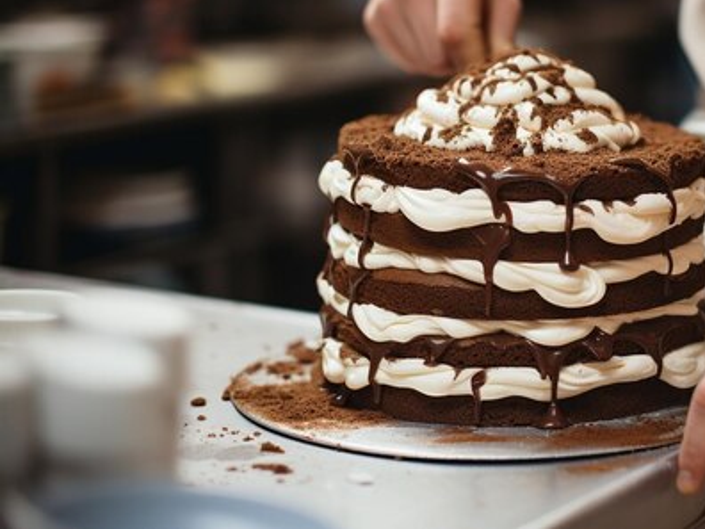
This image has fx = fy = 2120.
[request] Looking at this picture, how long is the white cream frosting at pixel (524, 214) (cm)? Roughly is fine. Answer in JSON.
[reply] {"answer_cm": 20}
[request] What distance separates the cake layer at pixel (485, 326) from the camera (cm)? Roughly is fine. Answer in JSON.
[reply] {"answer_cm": 111}
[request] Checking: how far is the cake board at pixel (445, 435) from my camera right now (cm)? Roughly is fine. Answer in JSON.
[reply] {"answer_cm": 110}
